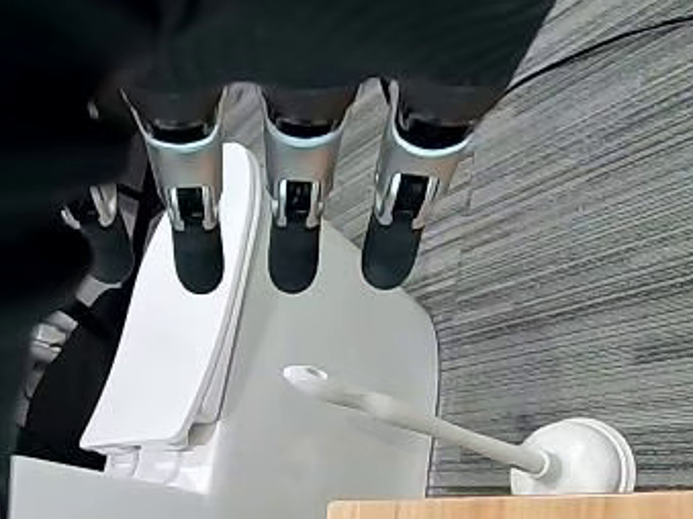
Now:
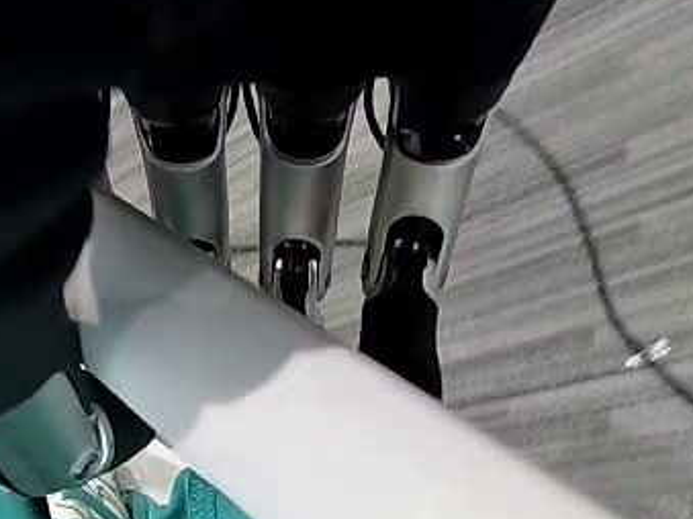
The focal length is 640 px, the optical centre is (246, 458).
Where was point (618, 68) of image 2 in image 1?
out of view
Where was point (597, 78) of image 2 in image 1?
out of view
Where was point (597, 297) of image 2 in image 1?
out of view
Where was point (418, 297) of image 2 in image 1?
moved
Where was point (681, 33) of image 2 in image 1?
out of view
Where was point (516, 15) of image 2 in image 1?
on the gripper
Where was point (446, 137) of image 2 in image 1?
on the gripper
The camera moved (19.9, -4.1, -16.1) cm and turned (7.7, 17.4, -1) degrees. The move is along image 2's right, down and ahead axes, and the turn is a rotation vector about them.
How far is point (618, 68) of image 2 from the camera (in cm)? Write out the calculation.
In image 1: out of view, so can't triangulate
Depth by eye ≈ 76.5 cm
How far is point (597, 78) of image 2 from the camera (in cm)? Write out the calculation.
In image 1: out of view, so can't triangulate
Depth by eye ≈ 77.8 cm
